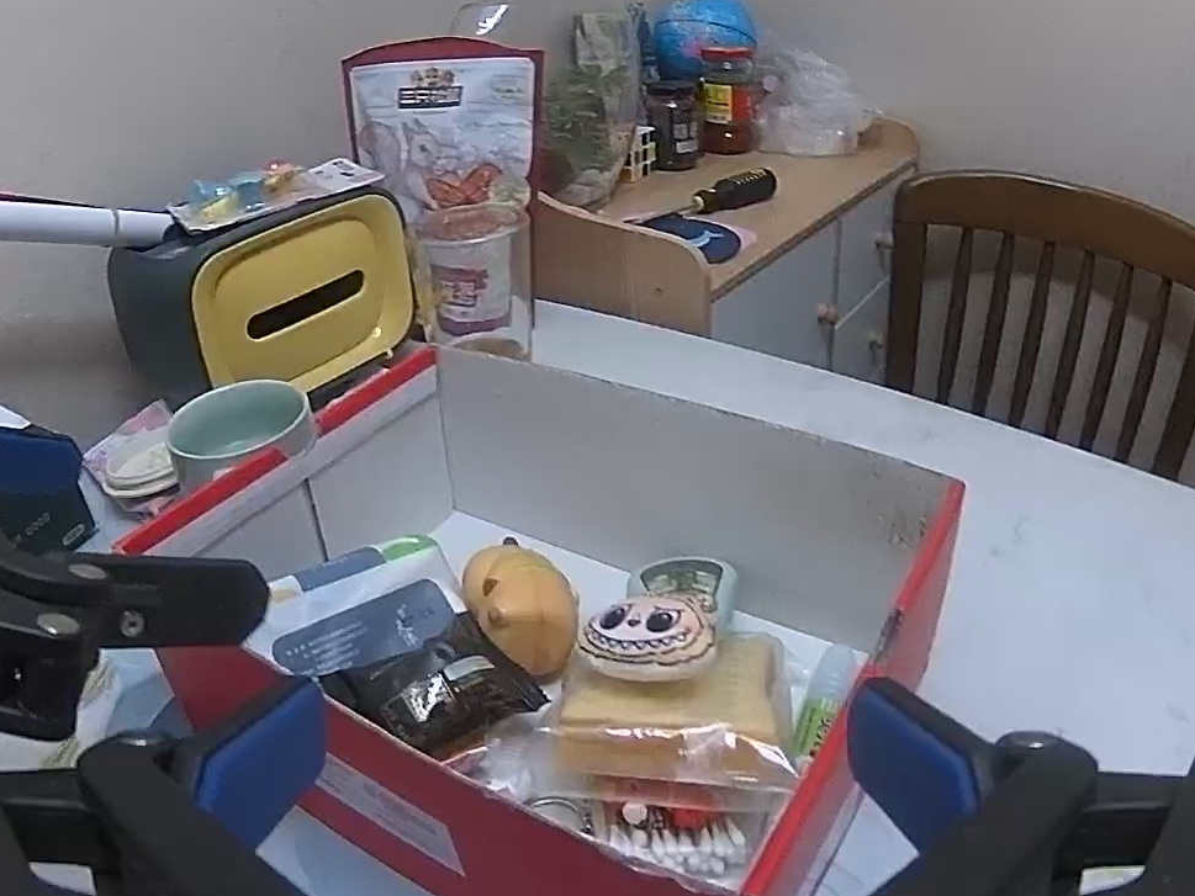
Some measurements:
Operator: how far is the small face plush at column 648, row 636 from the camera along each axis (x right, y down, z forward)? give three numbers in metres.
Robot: (0.020, 0.059, 0.325)
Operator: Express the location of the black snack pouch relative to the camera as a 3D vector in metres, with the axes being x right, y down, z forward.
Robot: (-0.060, 0.088, 0.359)
